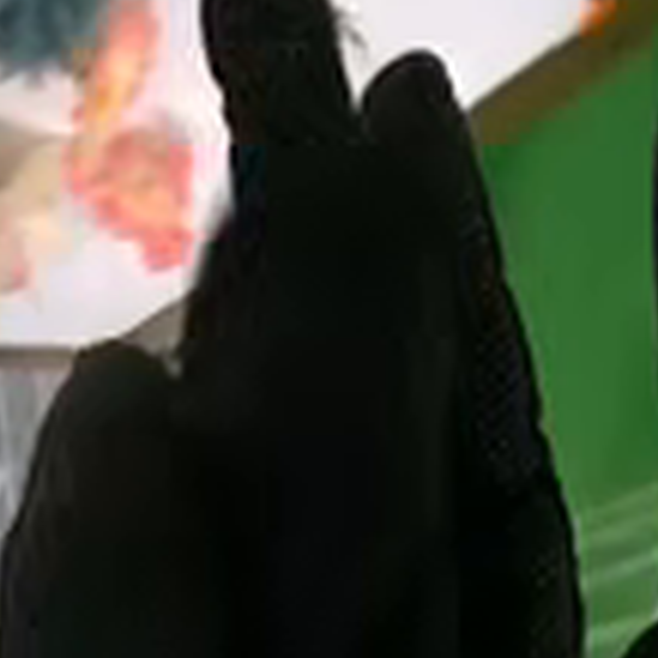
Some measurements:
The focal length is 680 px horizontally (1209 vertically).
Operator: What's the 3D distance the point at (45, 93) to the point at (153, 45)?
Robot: ~3.4 centimetres
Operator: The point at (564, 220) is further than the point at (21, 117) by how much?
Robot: ~16.5 centimetres
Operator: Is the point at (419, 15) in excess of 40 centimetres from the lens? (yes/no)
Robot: no
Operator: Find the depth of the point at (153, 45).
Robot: ~21.4 centimetres
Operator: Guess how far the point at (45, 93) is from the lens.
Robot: ~21.6 centimetres
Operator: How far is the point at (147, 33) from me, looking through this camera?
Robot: ~20.8 centimetres
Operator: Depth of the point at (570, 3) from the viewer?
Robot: ~28.3 centimetres
